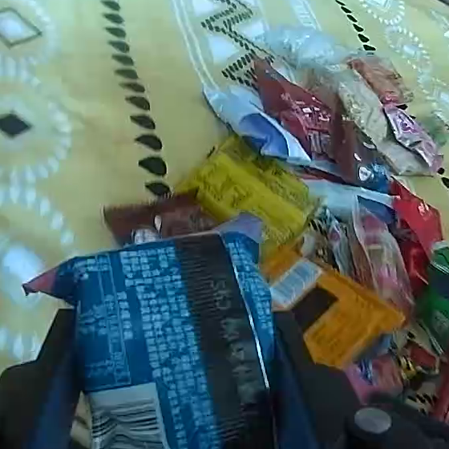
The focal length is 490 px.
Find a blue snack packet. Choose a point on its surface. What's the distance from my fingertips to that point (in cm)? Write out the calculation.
Where the fingertips would meet: pixel (165, 337), depth ≈ 13.1 cm
Blue snack packet: pixel (172, 318), depth ≈ 11.0 cm
Ahead = object depth − fingertip depth = 11.0 − 13.1 = -2.1 cm
Right of the fingertips ≈ 0.2 cm
Down from the fingertips ≈ -1.0 cm
Distance = √(ahead² + right² + down²) = √((-2.1)² + 0.2² + (-1.0)²) = 2.3 cm
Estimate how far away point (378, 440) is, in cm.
6.9
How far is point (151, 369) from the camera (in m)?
0.104
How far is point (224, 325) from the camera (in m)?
0.109
